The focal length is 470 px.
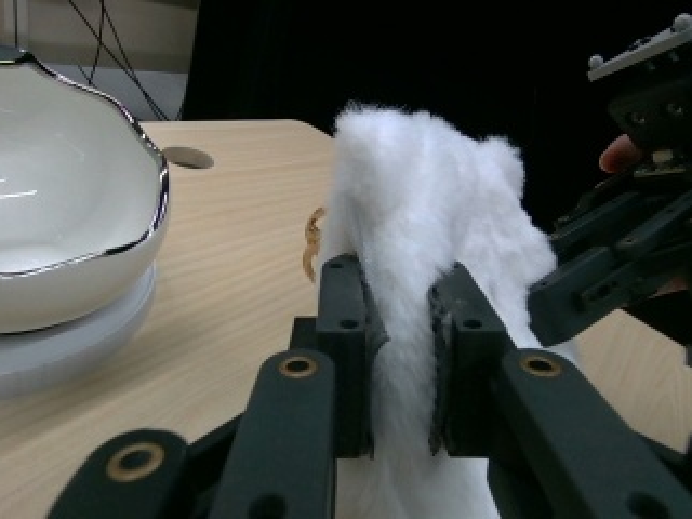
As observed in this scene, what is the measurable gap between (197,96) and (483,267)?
146.3 cm

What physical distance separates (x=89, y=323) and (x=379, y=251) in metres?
0.187

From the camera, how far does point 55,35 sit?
4.665ft

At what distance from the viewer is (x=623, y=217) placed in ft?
0.693

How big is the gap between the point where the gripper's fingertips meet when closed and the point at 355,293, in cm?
2.1

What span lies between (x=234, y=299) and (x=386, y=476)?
0.227 m

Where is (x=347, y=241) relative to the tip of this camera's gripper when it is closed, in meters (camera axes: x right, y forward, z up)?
(-0.011, 0.014, 0.013)

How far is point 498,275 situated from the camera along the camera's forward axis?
16.2 centimetres

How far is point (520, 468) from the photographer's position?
0.069m

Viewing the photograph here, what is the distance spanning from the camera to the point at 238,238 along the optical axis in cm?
36.3

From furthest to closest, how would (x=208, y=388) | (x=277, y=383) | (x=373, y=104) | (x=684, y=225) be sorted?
(x=373, y=104) → (x=208, y=388) → (x=684, y=225) → (x=277, y=383)

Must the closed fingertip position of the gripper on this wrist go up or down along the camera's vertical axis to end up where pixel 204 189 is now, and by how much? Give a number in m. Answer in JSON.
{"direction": "up", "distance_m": 0.069}

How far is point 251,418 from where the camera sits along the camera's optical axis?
6.0 cm

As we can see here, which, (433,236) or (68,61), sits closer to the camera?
(433,236)

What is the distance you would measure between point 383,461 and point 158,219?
0.163 m

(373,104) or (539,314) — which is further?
(373,104)

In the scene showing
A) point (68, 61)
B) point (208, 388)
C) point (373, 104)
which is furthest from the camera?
point (68, 61)

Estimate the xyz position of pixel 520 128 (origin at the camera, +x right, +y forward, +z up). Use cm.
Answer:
(37.6, 100.4, 28.2)

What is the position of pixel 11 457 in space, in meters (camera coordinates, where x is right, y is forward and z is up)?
(-0.130, 0.183, -0.077)

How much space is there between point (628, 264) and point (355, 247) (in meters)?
0.110

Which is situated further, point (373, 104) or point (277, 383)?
point (373, 104)

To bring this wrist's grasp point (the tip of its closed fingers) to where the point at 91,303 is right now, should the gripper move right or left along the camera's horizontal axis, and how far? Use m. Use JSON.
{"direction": "left", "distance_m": 0.122}

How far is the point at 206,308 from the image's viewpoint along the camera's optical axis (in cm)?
28.8

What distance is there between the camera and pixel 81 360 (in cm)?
22.0

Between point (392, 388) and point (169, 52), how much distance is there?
1980mm

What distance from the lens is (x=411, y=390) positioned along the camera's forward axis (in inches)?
3.42

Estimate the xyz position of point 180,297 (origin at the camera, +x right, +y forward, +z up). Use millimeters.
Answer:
(-101, 289, -23)
